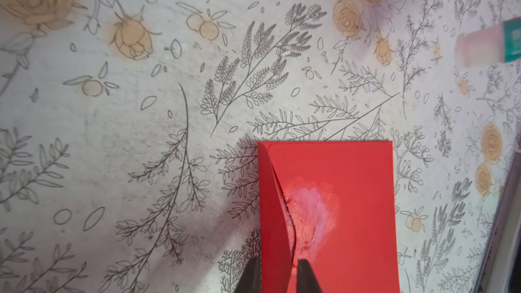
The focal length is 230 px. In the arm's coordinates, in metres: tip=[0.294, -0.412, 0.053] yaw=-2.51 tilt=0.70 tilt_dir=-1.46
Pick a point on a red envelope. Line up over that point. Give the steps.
Red envelope: pixel (357, 263)
Where the gripper would land: (264, 245)
Error right in the image ≈ 0.056 m
Error up in the image ≈ -0.015 m
Image right, in the arm's axes = (cos(yaw), sin(yaw)) = (cos(-2.51), sin(-2.51)) = (-0.807, -0.590)
Image up, in the arm's axes = (-sin(yaw), cos(yaw)) = (0.590, -0.807)
Move = error right · image right + error up · image up = 0.056 · (-0.807, -0.590) + (-0.015) · (0.590, -0.807) = (-0.054, -0.021) m
New position = tip + move = (0.294, -0.412) + (-0.054, -0.021) = (0.240, -0.433) m
Length of the move = √((-0.054)² + (-0.021)²) = 0.058 m
Lined up to begin with (within 0.02 m)? 0.058 ≥ 0.02, so no
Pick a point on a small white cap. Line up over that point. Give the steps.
Small white cap: pixel (480, 45)
Where the gripper would land: (264, 245)
Error right in the image ≈ 0.097 m
Error up in the image ≈ 0.097 m
Image right, in the arm's axes = (cos(yaw), sin(yaw)) = (cos(-2.51), sin(-2.51)) = (-0.807, -0.590)
Image up, in the arm's axes = (-sin(yaw), cos(yaw)) = (0.590, -0.807)
Move = error right · image right + error up · image up = 0.097 · (-0.807, -0.590) + 0.097 · (0.590, -0.807) = (-0.021, -0.136) m
New position = tip + move = (0.294, -0.412) + (-0.021, -0.136) = (0.273, -0.548) m
Length of the move = √((-0.021)² + (-0.136)²) = 0.138 m
Lined up to begin with (within 0.02 m)? 0.138 ≥ 0.02, so no
